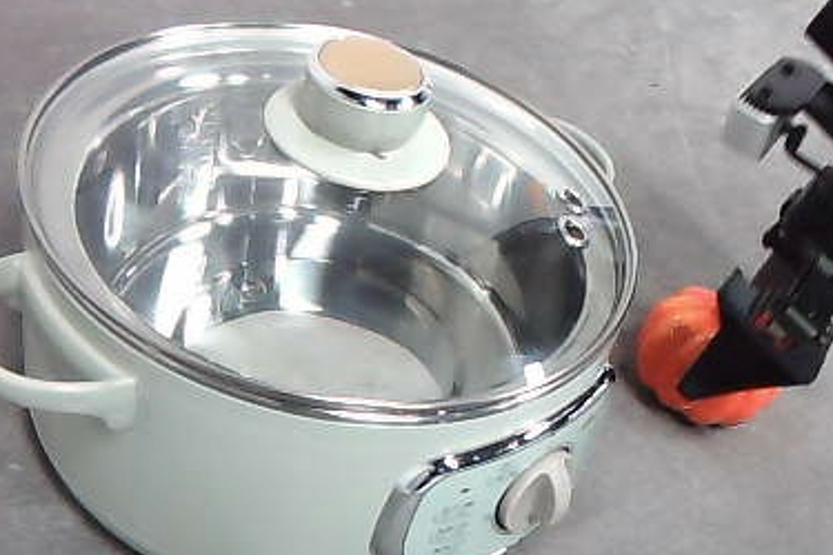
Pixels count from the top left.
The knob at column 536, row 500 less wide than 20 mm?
No
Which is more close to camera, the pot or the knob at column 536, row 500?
The knob
